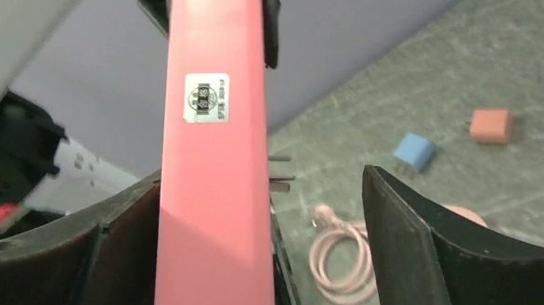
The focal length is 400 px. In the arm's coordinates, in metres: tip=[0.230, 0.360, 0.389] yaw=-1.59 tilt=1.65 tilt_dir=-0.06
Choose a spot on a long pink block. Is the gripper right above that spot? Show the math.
Long pink block: at (213, 288)
Spot straight below the gripper: (274, 172)
Error right in the picture ~ -0.001 m
Error up in the picture ~ -0.052 m
Picture right, in the arm's axes = (cos(yaw), sin(yaw)) = (cos(-1.59), sin(-1.59)) = (-0.019, -1.000)
Picture up, in the arm's axes = (-sin(yaw), cos(yaw)) = (1.000, -0.019)
Move = error right * picture right + error up * picture up = -0.001 * (-0.019, -1.000) + (-0.052) * (1.000, -0.019) = (-0.052, 0.002) m
Target = tip + move = (0.230, 0.360) + (-0.052, 0.002) = (0.178, 0.362) m
Length of the move = sqrt((-0.052)**2 + 0.002**2) = 0.052 m
Lined up (within 0.02 m)? 0.052 >= 0.02, so no
